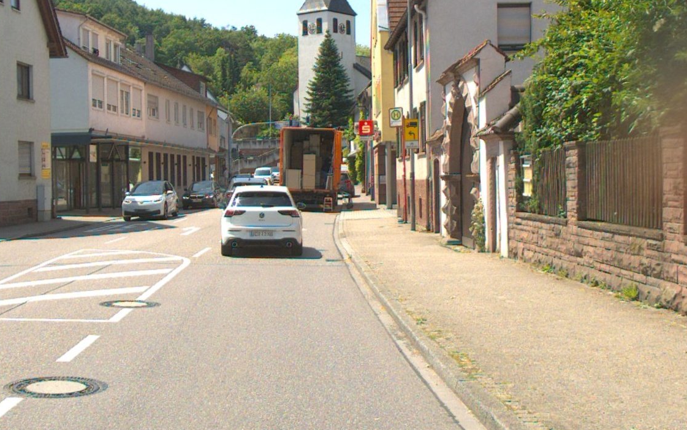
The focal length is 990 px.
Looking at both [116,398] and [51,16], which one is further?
[51,16]

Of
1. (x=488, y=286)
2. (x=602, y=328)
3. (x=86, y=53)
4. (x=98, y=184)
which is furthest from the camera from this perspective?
(x=98, y=184)

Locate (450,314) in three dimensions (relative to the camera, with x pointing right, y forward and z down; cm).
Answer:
(116, 1105, 105)

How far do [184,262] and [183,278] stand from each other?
118 inches

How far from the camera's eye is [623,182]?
12.6m

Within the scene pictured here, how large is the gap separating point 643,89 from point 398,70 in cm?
2698

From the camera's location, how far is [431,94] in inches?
1123

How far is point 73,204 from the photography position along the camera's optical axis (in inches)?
1922

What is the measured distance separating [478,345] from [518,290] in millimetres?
4002

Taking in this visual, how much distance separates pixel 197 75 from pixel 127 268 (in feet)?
199

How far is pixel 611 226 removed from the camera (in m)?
12.7

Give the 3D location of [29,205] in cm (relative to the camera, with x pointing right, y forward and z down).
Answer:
(-1230, 3799, -32)

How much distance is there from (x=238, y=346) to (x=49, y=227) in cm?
2821

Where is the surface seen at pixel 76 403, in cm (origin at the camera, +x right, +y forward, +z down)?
(-189, 692, 128)

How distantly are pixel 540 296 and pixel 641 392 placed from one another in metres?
5.29

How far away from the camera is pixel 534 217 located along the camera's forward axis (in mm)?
16706

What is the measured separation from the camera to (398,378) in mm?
8034

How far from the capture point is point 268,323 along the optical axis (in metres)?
11.1

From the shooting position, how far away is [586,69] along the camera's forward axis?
1472 cm

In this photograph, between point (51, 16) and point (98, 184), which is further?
point (98, 184)

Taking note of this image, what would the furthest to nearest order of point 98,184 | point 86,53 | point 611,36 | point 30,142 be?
point 98,184
point 86,53
point 30,142
point 611,36

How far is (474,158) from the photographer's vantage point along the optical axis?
21.6 metres
